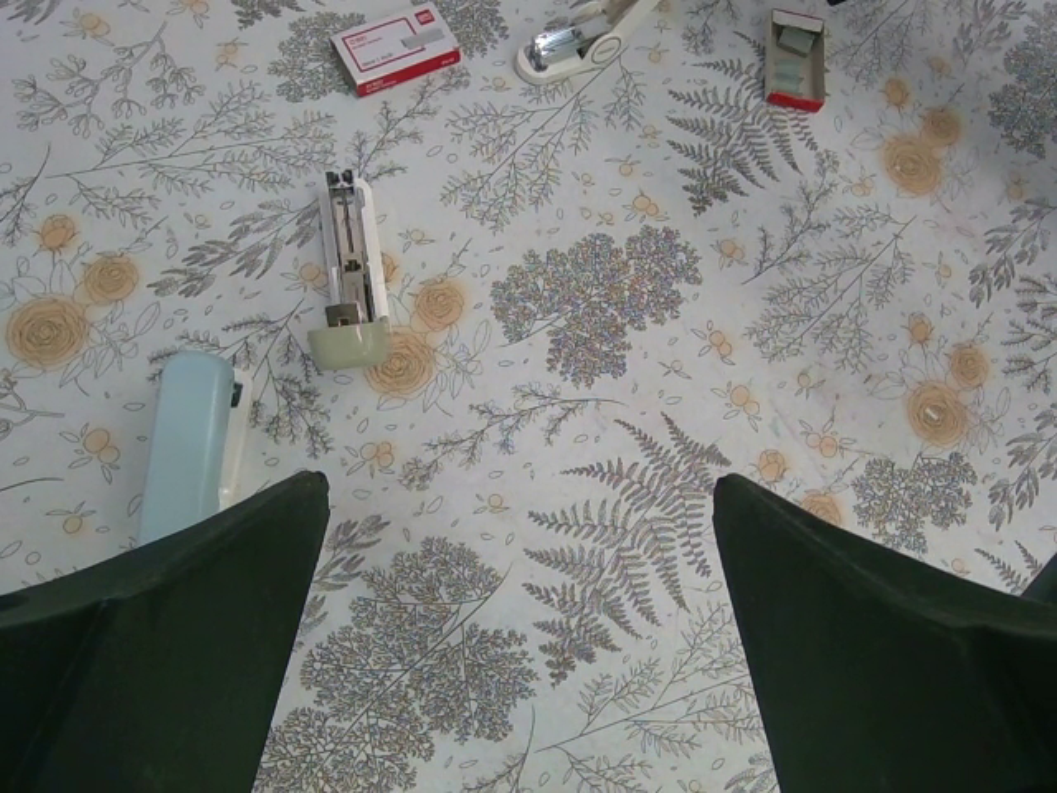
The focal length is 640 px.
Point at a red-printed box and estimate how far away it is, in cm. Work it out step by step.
Position in the image: (405, 45)
Edge pixels: (346, 66), (448, 29)
Size in the image = √((448 - 346)² + (66 - 29)²) = 109 px
True size ≈ 6.7 cm
Depth = focal length × true size / size in the image = 640 × 6.7 / 109 = 39.3 cm
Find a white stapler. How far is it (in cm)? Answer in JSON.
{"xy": [559, 53], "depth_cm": 39.7}
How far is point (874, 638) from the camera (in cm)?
8.1
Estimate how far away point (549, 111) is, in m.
0.40
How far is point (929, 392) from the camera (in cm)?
39.6
